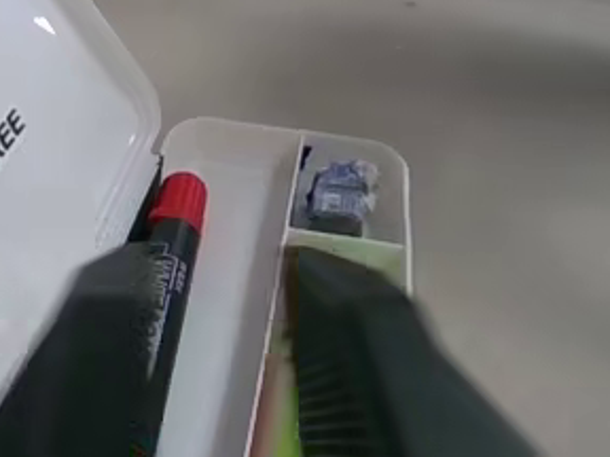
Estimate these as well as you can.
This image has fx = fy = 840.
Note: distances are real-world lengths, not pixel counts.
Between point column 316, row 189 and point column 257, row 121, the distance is 5 centimetres.
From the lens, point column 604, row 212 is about 30 centimetres away.
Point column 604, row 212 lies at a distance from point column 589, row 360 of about 8 centimetres.
